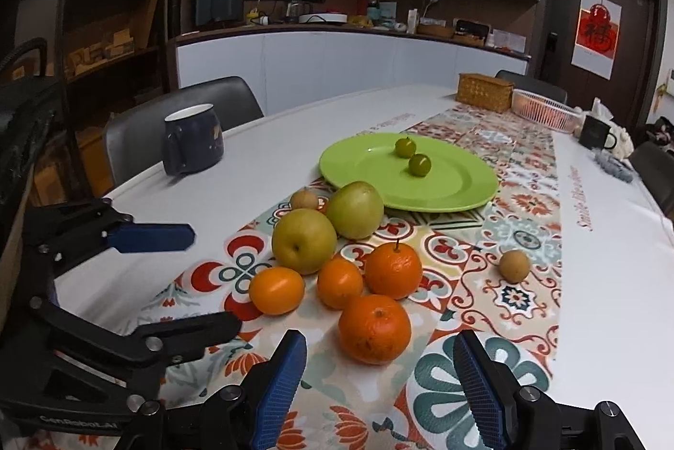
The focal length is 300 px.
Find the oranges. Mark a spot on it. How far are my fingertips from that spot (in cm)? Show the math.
Where the fingertips would meet: pixel (382, 337), depth ≈ 12.9 cm
Oranges: pixel (375, 329), depth ≈ 15.5 cm
Forward = object depth - fingertip depth = 15.5 - 12.9 = 2.6 cm
Right of the fingertips ≈ -0.3 cm
Down from the fingertips ≈ 0.3 cm
Straight-line distance = √(forward² + right² + down²) = √(2.6² + (-0.3)² + 0.3²) = 2.6 cm
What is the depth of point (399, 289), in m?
0.197
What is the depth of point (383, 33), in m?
1.519
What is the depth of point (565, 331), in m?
0.197
